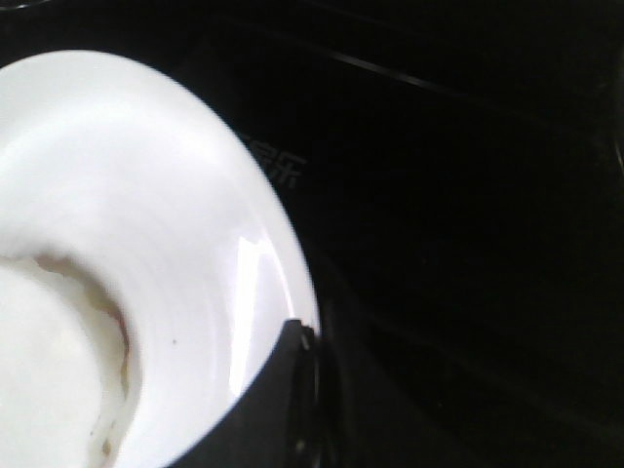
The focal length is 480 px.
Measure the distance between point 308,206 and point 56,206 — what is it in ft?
0.321

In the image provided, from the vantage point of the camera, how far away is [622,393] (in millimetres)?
173

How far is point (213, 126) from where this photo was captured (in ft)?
0.467

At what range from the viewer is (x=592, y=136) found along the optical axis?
199mm

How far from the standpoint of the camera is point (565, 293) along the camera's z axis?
0.609ft

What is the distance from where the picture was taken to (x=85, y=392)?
0.141m

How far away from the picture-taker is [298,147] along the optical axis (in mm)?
220

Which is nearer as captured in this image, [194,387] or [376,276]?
[194,387]

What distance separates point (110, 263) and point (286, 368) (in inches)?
3.41

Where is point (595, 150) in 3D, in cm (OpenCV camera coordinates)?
(11.6, -2.9, 19.7)

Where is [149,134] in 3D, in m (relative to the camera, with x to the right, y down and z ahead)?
(-0.049, -0.027, 0.149)

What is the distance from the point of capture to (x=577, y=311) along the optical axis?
0.601ft

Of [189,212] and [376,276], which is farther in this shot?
[376,276]

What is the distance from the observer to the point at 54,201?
0.157m

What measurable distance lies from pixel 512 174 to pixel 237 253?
0.126 metres

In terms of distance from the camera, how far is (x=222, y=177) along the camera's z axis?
0.141m

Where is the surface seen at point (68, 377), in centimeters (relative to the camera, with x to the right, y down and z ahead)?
(-7.1, 4.6, 14.3)

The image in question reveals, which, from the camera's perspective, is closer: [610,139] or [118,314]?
[118,314]

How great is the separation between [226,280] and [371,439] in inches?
3.17

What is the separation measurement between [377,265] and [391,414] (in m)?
0.129

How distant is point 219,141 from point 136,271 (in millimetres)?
48
